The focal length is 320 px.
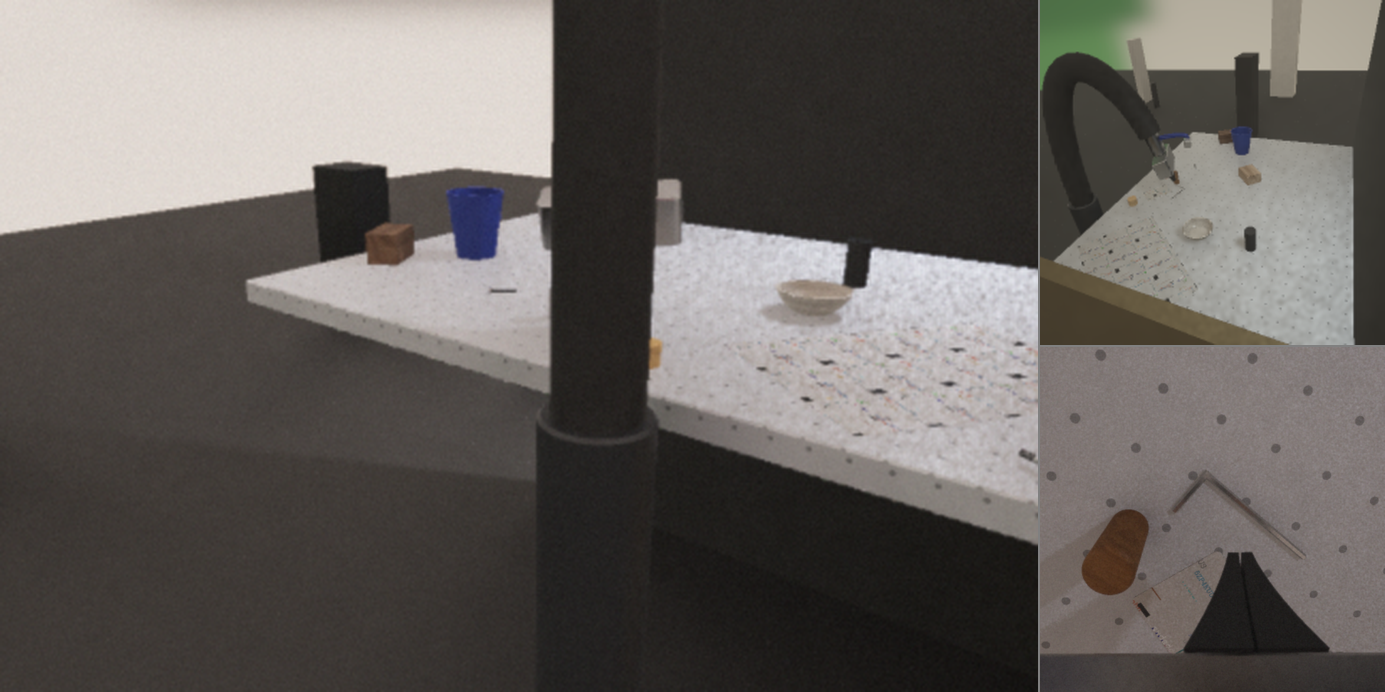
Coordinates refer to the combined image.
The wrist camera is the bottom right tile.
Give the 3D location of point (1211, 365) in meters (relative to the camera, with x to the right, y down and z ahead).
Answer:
(-0.001, -0.068, 0.138)

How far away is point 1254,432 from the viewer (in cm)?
14.9

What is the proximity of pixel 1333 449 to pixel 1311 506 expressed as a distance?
30mm

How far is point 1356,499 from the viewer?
6.48 inches

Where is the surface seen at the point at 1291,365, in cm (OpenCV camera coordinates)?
(3.5, -6.9, 14.1)

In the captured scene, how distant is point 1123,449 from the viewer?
0.481ft

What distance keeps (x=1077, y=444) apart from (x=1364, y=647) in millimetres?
192

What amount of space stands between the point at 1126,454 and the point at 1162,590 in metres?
0.07

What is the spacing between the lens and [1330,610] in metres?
0.18

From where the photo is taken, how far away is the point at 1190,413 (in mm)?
144

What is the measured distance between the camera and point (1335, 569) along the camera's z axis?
17.7 cm

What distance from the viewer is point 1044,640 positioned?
0.576ft

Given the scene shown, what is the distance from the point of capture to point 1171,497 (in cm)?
15.6
